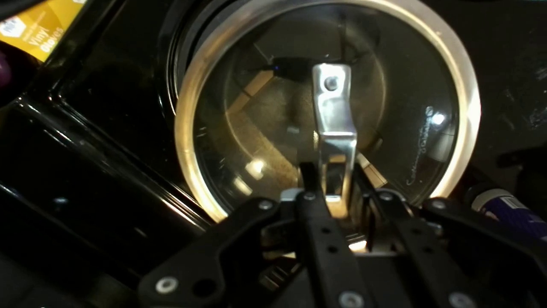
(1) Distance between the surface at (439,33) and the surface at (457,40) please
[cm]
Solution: 1.0cm
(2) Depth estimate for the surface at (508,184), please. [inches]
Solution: 13.9in
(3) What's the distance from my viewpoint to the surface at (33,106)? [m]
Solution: 0.291m
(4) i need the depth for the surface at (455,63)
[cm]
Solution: 16.8cm
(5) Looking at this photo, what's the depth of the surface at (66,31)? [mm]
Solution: 278mm
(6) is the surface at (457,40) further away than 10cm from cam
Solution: yes
